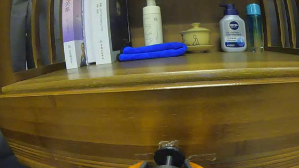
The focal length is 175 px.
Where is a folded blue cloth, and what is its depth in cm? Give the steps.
Location: (152, 51)
Edge pixels: (119, 55), (187, 47)
Apparent span = √((187 - 119)² + (55 - 47)²) = 68 px
Real span ≈ 13.4 cm
Distance from the camera = focal length · real span / apparent span = 175 · 13.4 / 68 = 34.5 cm
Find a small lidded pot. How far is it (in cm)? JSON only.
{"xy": [196, 36], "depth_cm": 37.7}
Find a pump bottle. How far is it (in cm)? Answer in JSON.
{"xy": [151, 17], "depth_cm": 36.1}
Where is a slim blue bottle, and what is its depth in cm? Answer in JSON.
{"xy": [254, 26], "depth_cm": 36.1}
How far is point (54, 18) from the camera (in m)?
0.295
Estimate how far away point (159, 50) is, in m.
0.330
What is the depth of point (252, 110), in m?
0.141
